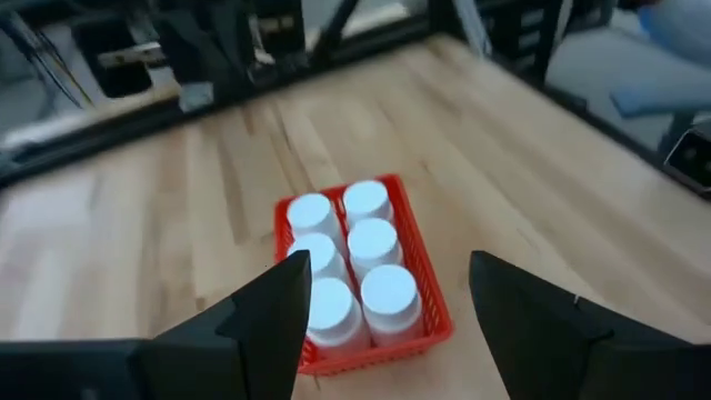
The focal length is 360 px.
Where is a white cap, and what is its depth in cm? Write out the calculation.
Location: (389, 288)
Opposite edges: (384, 266), (396, 329)
Size in pixels = sqrt((396 - 384)^2 + (329 - 266)^2) = 64 px
Physical size ≈ 4.0 cm
Distance from the camera = focal length * physical size / size in pixels = 360 * 4.0 / 64 = 22.5 cm
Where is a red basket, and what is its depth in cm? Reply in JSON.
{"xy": [438, 322], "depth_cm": 23.8}
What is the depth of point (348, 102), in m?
0.515
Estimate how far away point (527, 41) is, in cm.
66.3
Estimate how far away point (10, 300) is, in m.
0.370
